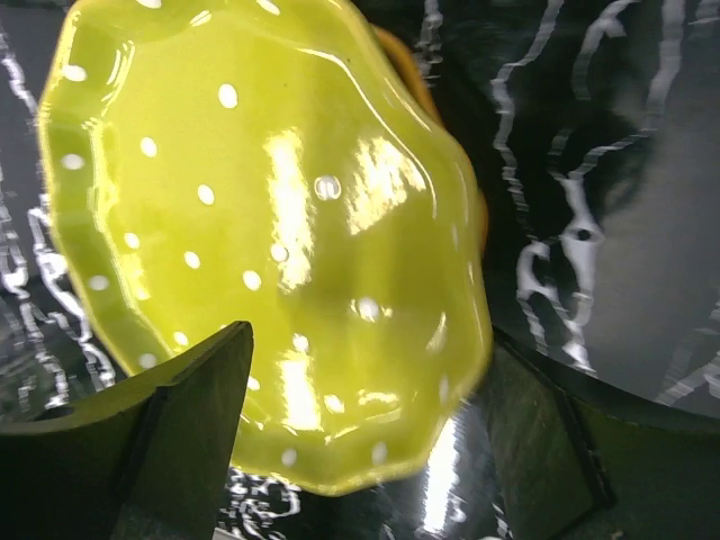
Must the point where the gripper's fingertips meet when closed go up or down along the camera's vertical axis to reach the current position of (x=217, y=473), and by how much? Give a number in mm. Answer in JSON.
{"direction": "down", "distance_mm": 33}

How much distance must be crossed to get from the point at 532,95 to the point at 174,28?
0.400ft

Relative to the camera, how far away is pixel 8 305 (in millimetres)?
293

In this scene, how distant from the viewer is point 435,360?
0.472 feet

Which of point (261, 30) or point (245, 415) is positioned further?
point (245, 415)

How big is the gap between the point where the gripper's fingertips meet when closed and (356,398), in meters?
0.037

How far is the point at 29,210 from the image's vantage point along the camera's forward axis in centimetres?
24.7

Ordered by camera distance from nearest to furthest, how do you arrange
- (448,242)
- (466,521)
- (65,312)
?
(448,242) → (466,521) → (65,312)

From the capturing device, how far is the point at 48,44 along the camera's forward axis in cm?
19.7

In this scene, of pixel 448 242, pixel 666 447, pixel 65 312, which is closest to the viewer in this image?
pixel 666 447

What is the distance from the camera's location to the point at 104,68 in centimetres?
16.2

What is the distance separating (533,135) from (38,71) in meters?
0.223

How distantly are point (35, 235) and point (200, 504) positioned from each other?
8.98 inches

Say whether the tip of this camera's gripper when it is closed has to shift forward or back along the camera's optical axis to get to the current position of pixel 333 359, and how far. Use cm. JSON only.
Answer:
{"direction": "forward", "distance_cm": 2.3}

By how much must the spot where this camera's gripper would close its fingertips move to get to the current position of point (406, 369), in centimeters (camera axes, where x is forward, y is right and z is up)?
(0.4, 1.6, -1.4)

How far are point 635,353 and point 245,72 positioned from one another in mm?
172

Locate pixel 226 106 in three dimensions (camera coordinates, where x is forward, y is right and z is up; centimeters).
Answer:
(15.2, -4.8, 5.8)

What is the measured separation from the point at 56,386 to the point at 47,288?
0.088 metres

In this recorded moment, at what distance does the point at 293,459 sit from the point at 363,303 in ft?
0.263

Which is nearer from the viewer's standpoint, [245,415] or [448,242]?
[448,242]

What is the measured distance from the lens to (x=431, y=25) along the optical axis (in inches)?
5.64

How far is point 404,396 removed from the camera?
0.516 feet

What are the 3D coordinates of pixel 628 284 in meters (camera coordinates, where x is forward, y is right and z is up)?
(0.155, 0.094, -0.003)

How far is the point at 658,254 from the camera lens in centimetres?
14.8

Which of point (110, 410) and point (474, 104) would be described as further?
point (474, 104)

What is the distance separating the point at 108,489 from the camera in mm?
67

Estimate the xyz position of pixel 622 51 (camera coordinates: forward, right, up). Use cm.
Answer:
(12.9, 7.7, 6.6)
